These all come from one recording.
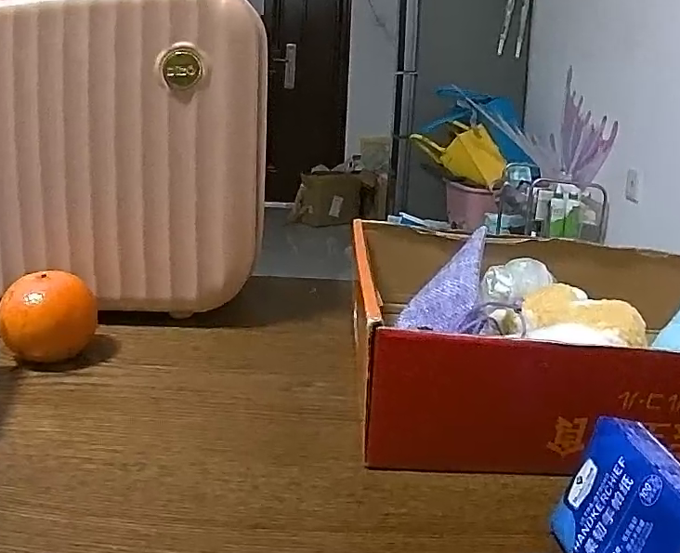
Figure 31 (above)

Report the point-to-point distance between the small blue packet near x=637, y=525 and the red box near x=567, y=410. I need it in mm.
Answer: about 87 millimeters
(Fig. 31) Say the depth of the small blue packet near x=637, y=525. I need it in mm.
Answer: about 217 millimeters
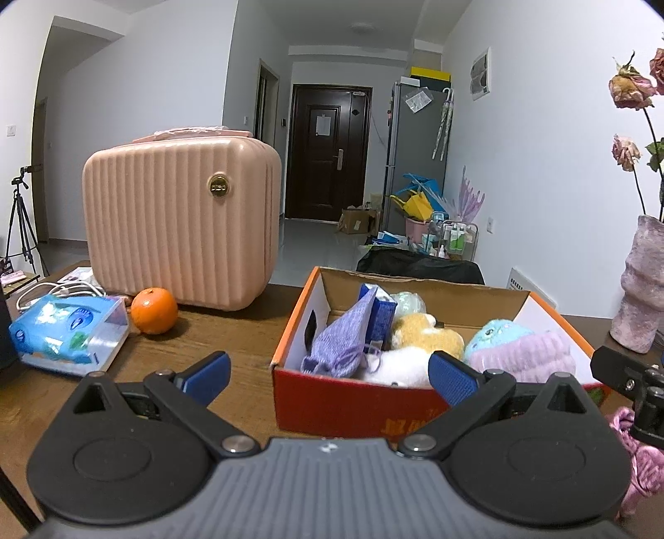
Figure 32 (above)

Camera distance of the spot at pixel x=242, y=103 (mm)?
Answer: about 2561 millimeters
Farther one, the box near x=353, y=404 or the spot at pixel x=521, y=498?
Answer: the box near x=353, y=404
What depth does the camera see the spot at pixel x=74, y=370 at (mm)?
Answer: about 231 millimeters
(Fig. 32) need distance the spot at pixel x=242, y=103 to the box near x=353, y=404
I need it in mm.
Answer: about 3064 millimeters
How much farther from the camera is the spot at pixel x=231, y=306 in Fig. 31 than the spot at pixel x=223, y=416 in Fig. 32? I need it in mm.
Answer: 274 millimeters
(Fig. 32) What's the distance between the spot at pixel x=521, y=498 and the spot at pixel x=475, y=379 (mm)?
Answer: about 65 millimeters
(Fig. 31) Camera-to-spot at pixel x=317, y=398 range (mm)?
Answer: about 379 millimeters
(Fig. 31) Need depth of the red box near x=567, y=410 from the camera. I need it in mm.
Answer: about 300 millimeters
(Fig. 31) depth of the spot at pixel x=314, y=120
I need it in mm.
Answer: about 4694 millimeters
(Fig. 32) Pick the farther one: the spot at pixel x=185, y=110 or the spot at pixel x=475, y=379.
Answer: the spot at pixel x=185, y=110
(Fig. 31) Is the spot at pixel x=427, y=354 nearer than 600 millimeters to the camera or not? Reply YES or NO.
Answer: YES
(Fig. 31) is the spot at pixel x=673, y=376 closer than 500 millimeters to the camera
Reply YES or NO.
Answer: YES
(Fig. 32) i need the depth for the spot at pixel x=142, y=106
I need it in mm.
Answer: about 2192 millimeters
